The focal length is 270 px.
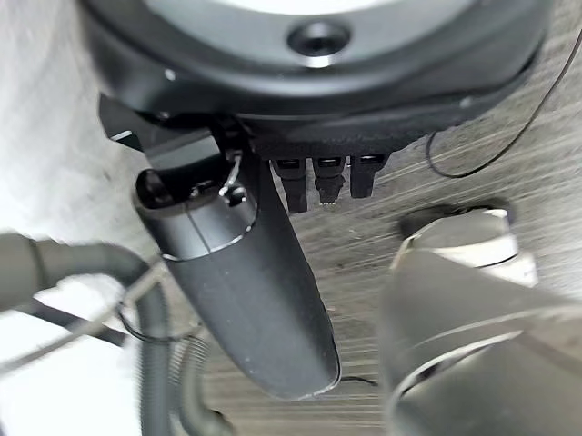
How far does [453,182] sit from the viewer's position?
0.522 metres

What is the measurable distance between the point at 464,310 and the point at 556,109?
49.6cm

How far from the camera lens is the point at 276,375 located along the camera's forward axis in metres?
0.086

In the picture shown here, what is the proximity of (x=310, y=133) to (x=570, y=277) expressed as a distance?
2.137 feet

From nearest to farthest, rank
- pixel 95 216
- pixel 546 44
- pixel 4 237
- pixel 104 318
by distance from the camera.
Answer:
pixel 4 237 < pixel 104 318 < pixel 546 44 < pixel 95 216

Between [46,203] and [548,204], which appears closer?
[548,204]

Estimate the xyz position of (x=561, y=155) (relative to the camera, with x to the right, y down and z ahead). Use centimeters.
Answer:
(45.7, -12.0, 45.1)

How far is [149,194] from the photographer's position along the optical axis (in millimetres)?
62

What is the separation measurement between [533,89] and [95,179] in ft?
4.037

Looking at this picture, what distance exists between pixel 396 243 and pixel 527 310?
1.443ft

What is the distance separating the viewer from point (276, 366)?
8.4 cm

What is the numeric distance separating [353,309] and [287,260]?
634 mm

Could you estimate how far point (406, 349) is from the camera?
0.167 metres

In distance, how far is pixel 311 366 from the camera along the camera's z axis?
3.47 inches

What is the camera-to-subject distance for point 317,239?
26.19 inches

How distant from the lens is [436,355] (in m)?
0.150

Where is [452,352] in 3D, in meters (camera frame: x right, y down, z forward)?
(0.088, 0.068, 0.146)

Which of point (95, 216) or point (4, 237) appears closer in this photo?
point (4, 237)

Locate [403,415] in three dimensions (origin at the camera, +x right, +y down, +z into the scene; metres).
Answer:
(0.060, 0.099, 0.143)

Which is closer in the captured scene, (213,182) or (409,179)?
(213,182)

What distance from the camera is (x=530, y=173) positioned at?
0.473 m

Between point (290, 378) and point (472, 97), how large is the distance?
0.089 metres

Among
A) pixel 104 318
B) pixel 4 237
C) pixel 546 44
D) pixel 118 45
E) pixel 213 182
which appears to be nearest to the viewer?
pixel 118 45
